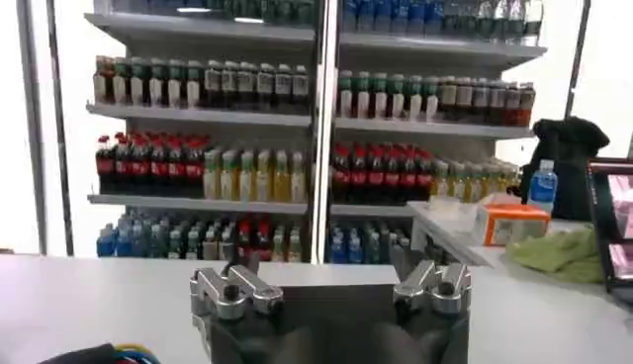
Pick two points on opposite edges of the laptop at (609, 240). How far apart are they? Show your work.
Physical span ≈ 25.7 cm
Opposite edges: (609, 158), (609, 293)
Span in the image = 293 - 158 = 135 px
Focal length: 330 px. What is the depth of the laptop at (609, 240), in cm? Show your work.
Depth = focal length × physical span / span in the image = 330 × 25.7 / 135 = 62.8 cm
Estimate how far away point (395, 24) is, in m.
1.37
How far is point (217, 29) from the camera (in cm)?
128.5
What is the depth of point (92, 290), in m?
0.49
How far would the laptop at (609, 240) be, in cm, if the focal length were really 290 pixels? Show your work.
Depth = focal length × physical span / span in the image = 290 × 25.7 / 135 = 55.2 cm
